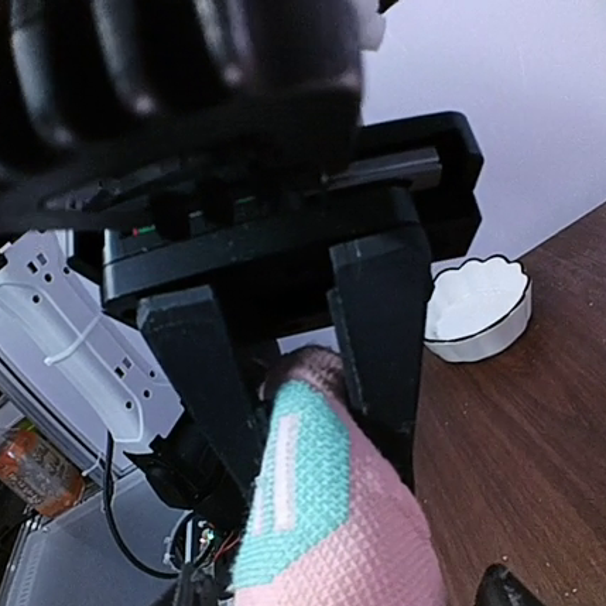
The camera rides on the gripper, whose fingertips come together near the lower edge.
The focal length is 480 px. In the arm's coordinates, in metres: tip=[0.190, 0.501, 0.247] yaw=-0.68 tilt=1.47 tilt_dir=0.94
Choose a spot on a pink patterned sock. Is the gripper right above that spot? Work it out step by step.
Pink patterned sock: pixel (339, 596)
Going straight down, the gripper lands at: (343, 592)
Error right in the picture ≈ 0.012 m
Error up in the picture ≈ -0.016 m
Picture right, in the arm's axes = (cos(yaw), sin(yaw)) = (cos(-0.68), sin(-0.68)) = (0.778, -0.629)
Picture up, in the arm's axes = (-sin(yaw), cos(yaw)) = (0.629, 0.778)
Move = error right * picture right + error up * picture up = 0.012 * (0.778, -0.629) + (-0.016) * (0.629, 0.778) = (-0.001, -0.020) m
Target = tip + move = (0.190, 0.501) + (-0.001, -0.020) = (0.189, 0.481) m
Length of the move = sqrt((-0.001)^2 + (-0.020)^2) = 0.02002 m
Lined up (within 0.02 m)? 0.02002 >= 0.02, so no
